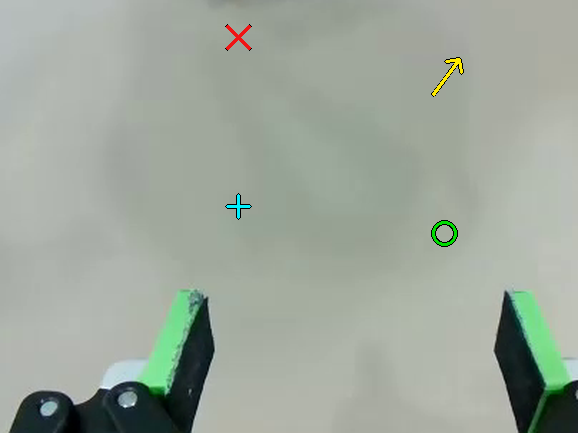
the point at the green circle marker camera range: 13 in
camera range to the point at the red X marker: 14 in
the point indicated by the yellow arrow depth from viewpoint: 14 in
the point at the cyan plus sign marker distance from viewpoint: 13 in
